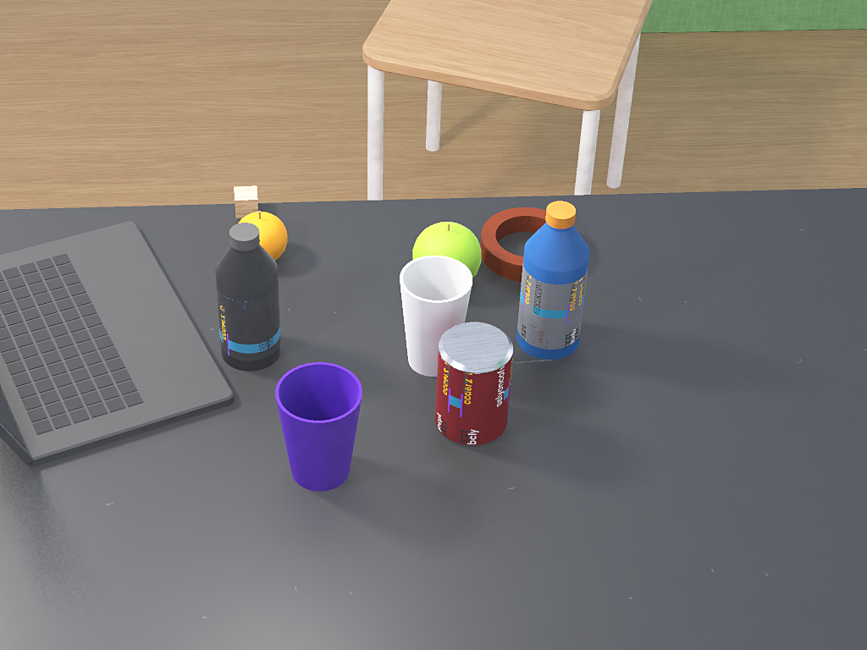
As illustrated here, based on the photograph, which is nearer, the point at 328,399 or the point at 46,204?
the point at 328,399

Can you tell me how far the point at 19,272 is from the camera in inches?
72.35

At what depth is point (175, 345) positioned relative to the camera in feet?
5.769

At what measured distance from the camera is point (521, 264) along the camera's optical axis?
1.859 m

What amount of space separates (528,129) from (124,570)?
206.9cm

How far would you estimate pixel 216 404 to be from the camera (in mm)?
1700

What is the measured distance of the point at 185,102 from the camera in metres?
3.486

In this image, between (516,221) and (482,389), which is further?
(516,221)

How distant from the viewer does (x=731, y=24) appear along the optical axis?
3.749m

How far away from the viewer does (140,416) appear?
5.504ft

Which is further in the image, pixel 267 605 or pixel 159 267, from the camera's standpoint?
pixel 159 267

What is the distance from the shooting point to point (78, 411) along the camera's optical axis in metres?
1.679

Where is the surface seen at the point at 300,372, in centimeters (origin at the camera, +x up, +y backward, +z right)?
(-4.6, -160.3, -12.9)

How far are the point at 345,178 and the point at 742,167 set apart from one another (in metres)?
0.811

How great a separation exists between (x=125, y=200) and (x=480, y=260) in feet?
5.071

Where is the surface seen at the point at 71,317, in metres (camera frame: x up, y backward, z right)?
(0.008, -1.785, -0.391)

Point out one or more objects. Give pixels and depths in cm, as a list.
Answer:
- can (473, 383): 161.5 cm

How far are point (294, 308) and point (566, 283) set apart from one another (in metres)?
0.315
